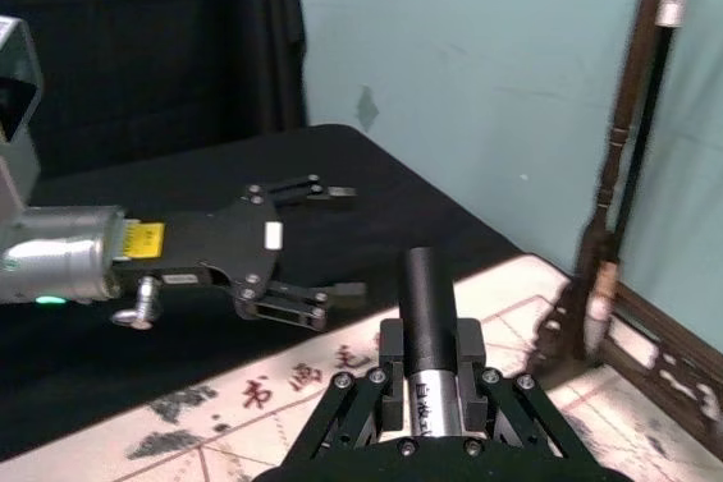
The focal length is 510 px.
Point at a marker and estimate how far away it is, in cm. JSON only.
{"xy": [425, 310], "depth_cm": 16.2}
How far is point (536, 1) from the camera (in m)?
0.446
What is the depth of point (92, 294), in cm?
29.5
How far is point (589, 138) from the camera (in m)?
0.435
